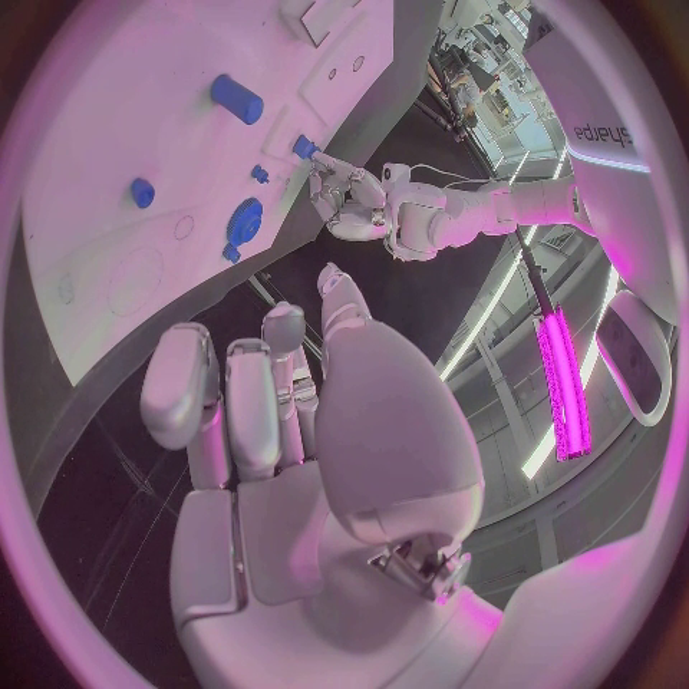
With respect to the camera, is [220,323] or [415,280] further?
[415,280]

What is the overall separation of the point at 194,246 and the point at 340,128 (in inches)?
11.59

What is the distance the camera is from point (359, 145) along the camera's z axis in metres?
0.408

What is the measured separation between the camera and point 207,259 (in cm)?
21.2

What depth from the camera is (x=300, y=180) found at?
0.992 ft

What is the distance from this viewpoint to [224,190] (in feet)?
0.526

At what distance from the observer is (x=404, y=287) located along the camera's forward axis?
3.799ft

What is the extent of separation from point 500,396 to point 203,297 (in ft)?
9.377

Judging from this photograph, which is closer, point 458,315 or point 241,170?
point 241,170

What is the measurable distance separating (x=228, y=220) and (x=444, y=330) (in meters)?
1.393

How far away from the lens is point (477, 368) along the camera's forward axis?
2747 mm

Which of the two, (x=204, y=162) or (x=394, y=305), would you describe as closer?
(x=204, y=162)

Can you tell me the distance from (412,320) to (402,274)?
9.92 inches

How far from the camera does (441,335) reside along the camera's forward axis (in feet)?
4.167

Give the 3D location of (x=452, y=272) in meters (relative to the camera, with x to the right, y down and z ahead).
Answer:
(0.803, -0.404, 1.178)

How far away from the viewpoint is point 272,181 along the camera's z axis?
230 millimetres

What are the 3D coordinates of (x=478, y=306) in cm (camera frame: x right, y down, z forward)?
(271.8, -58.4, 313.1)
